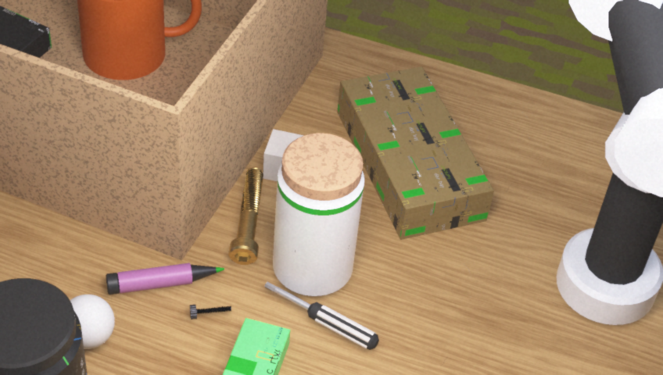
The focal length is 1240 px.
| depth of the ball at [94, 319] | 0.952 meters |
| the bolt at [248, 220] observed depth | 1.058 meters |
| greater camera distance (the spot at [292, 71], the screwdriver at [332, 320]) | the spot at [292, 71] |
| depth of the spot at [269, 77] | 1.103 meters |
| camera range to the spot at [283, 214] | 0.974 meters |
